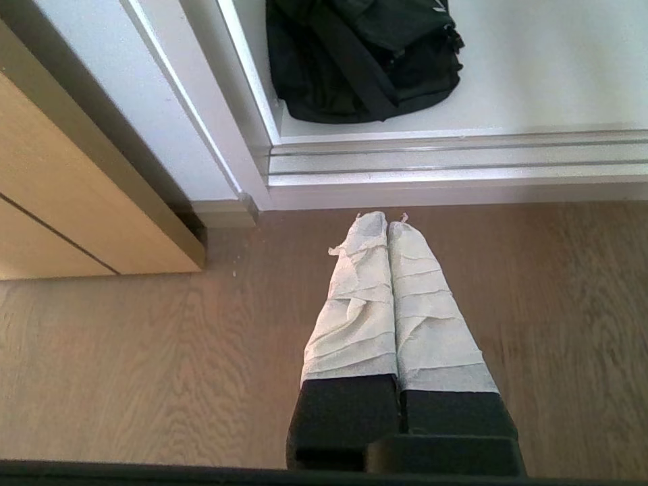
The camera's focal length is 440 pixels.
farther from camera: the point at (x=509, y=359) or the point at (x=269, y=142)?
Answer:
point at (x=269, y=142)
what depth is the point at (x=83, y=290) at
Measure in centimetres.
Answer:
81.6
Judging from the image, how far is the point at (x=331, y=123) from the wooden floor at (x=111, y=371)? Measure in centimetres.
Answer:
56.4
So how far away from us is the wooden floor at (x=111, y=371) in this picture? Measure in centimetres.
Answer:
74.5
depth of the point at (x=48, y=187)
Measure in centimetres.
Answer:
53.5
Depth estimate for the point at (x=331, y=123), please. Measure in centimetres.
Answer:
76.5
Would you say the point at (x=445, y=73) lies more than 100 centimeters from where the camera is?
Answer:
No
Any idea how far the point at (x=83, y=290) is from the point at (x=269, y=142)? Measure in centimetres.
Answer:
43.7
